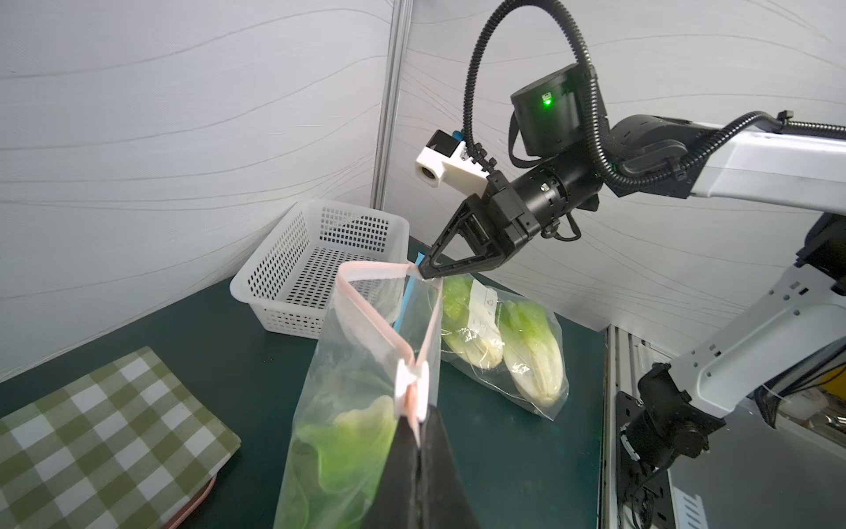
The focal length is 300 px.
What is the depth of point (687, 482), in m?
0.453
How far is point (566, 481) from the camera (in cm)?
42.1
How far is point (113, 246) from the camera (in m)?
0.423
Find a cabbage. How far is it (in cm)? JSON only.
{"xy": [530, 353], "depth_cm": 49.9}
